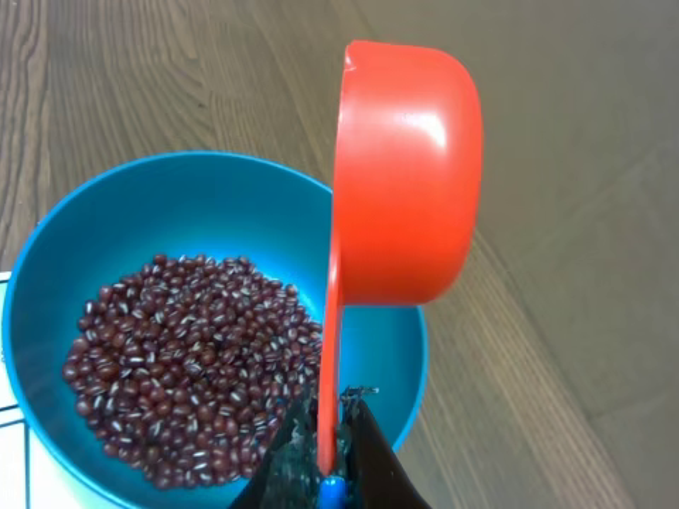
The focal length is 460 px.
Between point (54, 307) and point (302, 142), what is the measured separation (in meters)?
0.286

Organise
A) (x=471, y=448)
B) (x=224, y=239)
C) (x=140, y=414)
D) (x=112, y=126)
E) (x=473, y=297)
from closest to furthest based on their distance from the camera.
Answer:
(x=140, y=414)
(x=224, y=239)
(x=471, y=448)
(x=112, y=126)
(x=473, y=297)

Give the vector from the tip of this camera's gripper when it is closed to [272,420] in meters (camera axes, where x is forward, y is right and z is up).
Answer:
(0.127, -0.033, -0.046)

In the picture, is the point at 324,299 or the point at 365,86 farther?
the point at 324,299

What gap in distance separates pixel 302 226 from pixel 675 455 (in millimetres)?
303

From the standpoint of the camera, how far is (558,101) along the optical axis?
0.387 metres

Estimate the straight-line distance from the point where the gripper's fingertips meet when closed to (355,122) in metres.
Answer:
0.062

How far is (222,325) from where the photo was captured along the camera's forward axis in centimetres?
23.6

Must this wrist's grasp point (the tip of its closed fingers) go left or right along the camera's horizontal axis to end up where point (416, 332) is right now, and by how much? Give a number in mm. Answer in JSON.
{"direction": "right", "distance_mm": 36}

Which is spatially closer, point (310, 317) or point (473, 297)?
point (310, 317)

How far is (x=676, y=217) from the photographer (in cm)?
31.1

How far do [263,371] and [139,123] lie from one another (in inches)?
9.39

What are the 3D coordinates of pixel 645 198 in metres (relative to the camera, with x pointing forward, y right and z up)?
(0.328, 0.221, 0.040)

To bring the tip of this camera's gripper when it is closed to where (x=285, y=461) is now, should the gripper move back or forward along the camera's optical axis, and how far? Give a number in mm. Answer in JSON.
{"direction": "back", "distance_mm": 29}

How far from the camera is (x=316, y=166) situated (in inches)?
16.43

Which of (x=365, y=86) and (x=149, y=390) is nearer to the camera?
(x=365, y=86)

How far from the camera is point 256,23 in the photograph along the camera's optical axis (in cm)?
52.2

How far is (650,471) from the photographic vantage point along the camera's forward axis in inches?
12.98

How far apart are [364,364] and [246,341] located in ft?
0.204

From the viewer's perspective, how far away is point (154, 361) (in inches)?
8.13

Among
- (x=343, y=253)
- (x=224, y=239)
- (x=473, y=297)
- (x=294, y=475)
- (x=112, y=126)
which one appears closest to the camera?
(x=294, y=475)

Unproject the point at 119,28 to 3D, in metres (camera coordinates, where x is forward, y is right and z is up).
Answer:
(0.418, -0.202, 0.207)

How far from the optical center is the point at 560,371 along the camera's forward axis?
1.277 feet

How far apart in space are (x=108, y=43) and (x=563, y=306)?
1.500 ft

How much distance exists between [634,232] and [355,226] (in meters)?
0.320

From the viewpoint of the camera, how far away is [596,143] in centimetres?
35.9

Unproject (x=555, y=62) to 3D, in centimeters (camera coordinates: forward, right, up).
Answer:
(38.9, 18.4, 16.4)
